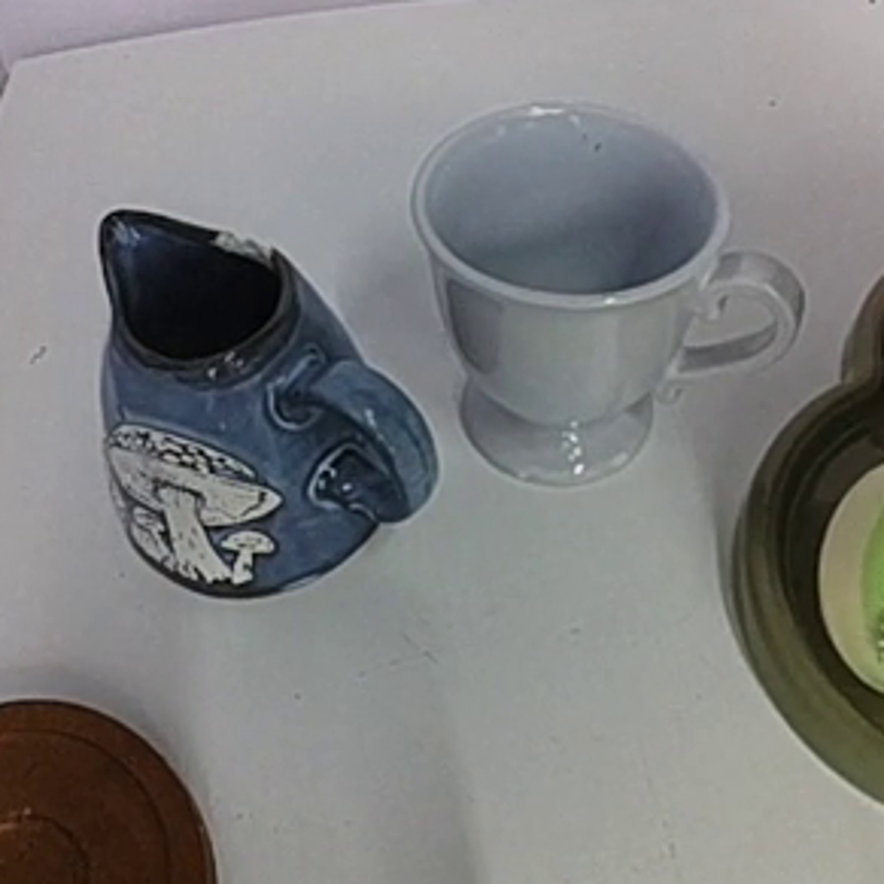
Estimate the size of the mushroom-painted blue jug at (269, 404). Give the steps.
True span ≈ 10.2 cm
Edge pixels: (266, 247), (273, 593)
Apparent span = √((273 − 266)² + (593 − 247)²) = 346 px
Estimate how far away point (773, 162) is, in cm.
43.7
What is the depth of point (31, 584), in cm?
30.9
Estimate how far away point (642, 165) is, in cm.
30.2
